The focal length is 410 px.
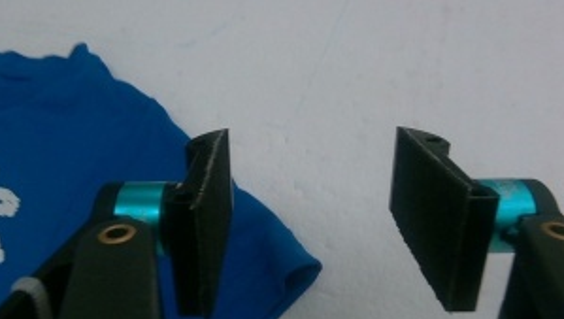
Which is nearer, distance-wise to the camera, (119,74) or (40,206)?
(40,206)

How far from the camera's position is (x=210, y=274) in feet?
0.271

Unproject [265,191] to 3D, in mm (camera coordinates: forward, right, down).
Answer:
(183, -8, 14)

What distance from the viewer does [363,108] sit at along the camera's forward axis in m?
0.206

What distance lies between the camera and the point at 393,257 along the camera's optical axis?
0.511 feet

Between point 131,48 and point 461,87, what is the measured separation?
0.204 meters

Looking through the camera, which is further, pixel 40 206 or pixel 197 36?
pixel 197 36

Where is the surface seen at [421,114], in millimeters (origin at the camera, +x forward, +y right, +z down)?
(198, 67, -22)

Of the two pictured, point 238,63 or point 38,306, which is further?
point 238,63

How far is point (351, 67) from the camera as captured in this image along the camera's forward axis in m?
0.227

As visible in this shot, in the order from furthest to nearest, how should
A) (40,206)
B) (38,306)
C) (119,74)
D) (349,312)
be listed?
1. (119,74)
2. (40,206)
3. (349,312)
4. (38,306)

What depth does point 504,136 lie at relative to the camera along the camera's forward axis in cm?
18.3

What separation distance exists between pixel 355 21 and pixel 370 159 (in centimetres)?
10.7

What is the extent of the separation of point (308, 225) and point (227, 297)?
0.044m

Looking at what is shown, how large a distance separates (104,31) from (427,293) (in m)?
0.268

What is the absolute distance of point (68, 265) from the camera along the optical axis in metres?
0.068

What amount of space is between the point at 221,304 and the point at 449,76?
0.515 feet

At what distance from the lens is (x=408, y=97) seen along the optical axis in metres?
0.207

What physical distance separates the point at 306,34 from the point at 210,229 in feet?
0.630

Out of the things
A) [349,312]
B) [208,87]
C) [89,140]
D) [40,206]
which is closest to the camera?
[349,312]

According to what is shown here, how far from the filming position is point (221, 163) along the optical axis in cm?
10.4

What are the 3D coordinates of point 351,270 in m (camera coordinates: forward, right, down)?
(0.155, 0.026, 0.042)

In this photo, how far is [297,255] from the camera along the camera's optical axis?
5.79 inches
